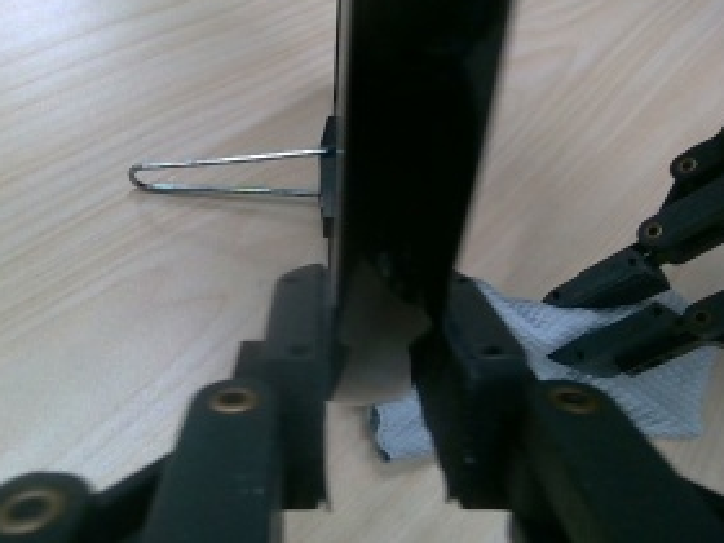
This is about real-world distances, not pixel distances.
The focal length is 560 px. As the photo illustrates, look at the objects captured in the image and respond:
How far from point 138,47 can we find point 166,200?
0.08 meters

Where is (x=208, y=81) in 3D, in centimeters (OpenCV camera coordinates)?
(-6.6, -8.2, 23.7)

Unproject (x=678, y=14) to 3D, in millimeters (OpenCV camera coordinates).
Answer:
(195, -159, 362)

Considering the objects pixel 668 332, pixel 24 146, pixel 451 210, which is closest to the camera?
pixel 451 210

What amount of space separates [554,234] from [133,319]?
17.3cm

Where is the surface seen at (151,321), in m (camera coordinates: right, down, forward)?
(-0.070, 0.017, 0.181)

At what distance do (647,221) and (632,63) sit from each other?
0.575 feet

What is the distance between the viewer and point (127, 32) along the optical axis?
23.9 cm

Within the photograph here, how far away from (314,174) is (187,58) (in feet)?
0.26

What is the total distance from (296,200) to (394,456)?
102 millimetres

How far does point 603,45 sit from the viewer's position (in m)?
0.32

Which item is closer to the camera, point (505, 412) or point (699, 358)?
point (505, 412)

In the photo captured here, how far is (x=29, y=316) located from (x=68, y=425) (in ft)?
0.13

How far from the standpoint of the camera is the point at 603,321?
7.64 inches

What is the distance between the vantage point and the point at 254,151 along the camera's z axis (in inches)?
8.90

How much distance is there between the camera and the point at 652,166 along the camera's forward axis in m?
0.28

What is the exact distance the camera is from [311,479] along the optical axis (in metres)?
0.08

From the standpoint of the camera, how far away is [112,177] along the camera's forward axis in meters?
0.20

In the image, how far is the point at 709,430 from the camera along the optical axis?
8.57 inches

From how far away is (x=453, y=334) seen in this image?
8.2cm

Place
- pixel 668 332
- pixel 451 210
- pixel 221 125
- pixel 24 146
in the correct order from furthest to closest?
pixel 221 125 → pixel 24 146 → pixel 668 332 → pixel 451 210

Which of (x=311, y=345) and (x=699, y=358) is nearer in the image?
(x=311, y=345)

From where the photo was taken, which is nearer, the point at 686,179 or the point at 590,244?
the point at 686,179
